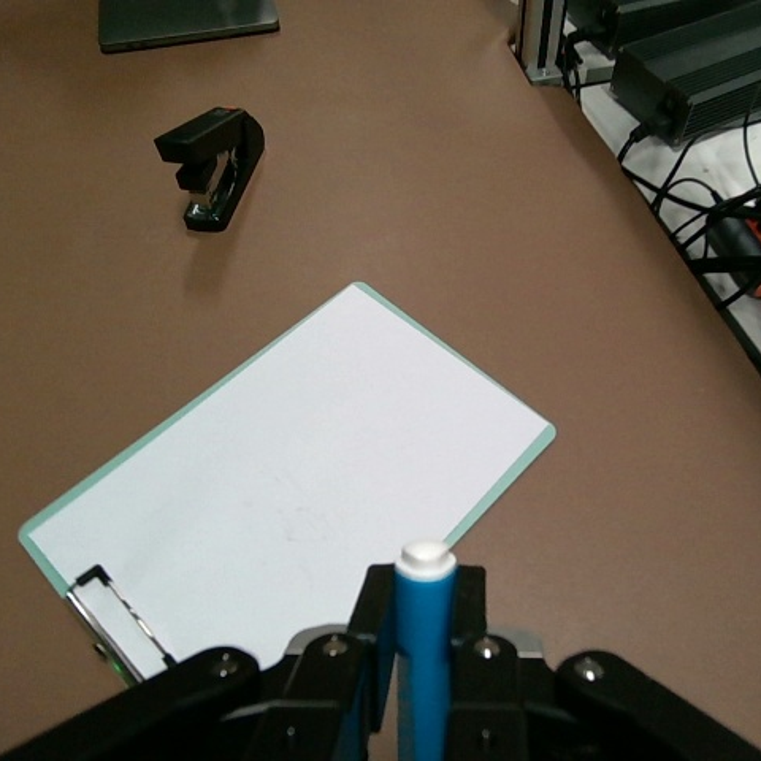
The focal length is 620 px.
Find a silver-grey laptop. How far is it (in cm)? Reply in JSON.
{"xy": [133, 24], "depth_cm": 74.5}
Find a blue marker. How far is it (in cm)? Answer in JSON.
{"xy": [425, 566], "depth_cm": 14.3}
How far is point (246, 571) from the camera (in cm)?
39.4
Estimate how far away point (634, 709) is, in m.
0.099
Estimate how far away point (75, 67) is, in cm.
71.2
